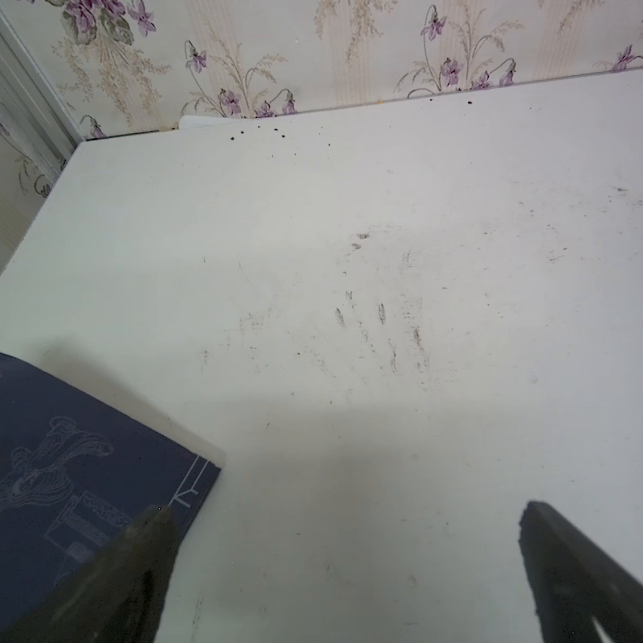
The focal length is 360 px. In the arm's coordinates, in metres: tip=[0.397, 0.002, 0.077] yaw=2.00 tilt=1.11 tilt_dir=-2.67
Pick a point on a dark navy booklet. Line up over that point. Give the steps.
Dark navy booklet: at (24, 478)
Going straight down, the gripper lands at: (365, 552)
Gap right in the image ≈ -0.163 m
Gap up in the image ≈ 0.030 m
Image right, in the arm's axes = (cos(yaw), sin(yaw)) = (cos(2.00), sin(2.00)) = (-0.416, 0.909)
Image up, in the arm's axes = (-sin(yaw), cos(yaw)) = (-0.909, -0.416)
Move = gap right × image right + gap up × image up = -0.163 × (-0.416, 0.909) + 0.030 × (-0.909, -0.416) = (0.041, -0.161) m
New position = tip + move = (0.397, 0.002) + (0.041, -0.161) = (0.438, -0.159) m
Distance to move = √(0.041² + (-0.161)²) = 0.166 m
Lined up to begin with (within 0.02 m)? 0.166 ≥ 0.02, so no
